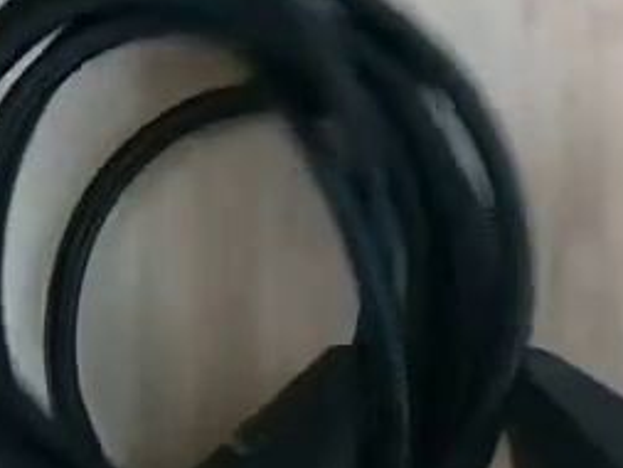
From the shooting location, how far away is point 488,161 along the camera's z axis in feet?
0.32

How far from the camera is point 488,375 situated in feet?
0.31

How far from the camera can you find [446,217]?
9.7 centimetres

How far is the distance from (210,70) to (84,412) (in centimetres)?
5.0

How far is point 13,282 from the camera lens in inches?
4.68

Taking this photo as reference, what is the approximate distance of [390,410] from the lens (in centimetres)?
9.4

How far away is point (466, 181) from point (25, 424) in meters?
0.07

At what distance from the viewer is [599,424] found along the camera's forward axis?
7.7cm

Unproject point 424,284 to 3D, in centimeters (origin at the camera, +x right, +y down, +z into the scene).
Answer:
(1.4, 0.6, 9.8)

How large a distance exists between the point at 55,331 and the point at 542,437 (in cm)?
6.6

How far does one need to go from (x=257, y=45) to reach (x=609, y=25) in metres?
0.05

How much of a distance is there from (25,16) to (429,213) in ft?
0.20

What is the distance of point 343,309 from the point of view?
107 mm

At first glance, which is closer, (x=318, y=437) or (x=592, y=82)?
(x=318, y=437)

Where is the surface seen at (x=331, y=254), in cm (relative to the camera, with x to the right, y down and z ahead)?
(0.3, 0.3, 10.8)

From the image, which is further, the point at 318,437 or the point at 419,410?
the point at 419,410

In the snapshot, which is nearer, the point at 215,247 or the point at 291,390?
the point at 291,390

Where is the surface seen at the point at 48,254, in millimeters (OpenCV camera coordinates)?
(-38, 3, 118)

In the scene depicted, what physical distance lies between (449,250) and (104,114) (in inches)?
2.10

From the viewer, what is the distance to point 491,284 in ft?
0.32

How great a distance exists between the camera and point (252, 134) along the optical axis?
0.365ft
